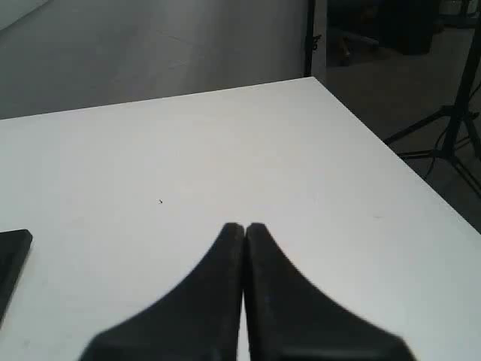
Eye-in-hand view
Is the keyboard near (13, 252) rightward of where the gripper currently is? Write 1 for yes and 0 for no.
0
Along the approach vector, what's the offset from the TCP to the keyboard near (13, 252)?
around 0.196 metres
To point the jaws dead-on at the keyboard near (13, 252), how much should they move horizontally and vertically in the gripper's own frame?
left: 0.207 metres and down: 0.121 metres
